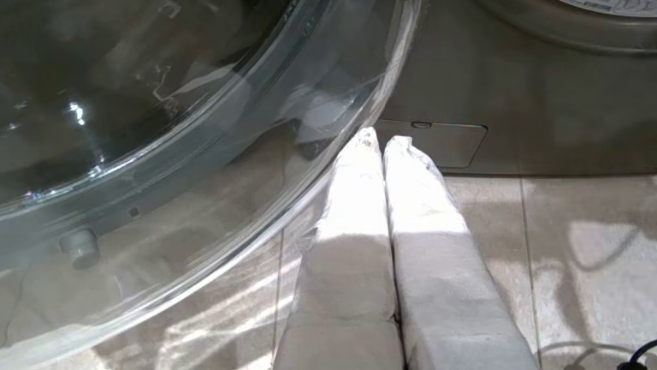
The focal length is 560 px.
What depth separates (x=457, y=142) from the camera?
702 millimetres

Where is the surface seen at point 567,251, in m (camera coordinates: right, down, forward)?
(0.321, 0.090, 0.755)

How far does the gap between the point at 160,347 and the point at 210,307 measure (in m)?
0.076

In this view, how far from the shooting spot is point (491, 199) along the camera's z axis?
30.97 inches

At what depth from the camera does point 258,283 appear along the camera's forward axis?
28.82 inches

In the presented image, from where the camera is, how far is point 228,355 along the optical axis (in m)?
0.692

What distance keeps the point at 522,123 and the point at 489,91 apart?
0.268 feet

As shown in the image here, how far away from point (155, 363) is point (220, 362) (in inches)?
3.15

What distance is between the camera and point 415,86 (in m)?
0.609

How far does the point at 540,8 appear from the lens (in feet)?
1.703

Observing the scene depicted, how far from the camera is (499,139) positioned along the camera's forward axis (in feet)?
2.277

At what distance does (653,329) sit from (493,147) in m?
0.311

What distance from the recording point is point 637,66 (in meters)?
0.565

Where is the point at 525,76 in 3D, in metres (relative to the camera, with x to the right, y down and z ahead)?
(0.202, -0.112, 0.580)

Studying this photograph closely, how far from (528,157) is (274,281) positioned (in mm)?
370

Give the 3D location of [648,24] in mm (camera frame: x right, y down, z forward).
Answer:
(307, -155, 539)

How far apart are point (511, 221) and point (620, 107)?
0.694 ft

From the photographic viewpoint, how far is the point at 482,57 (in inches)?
21.96
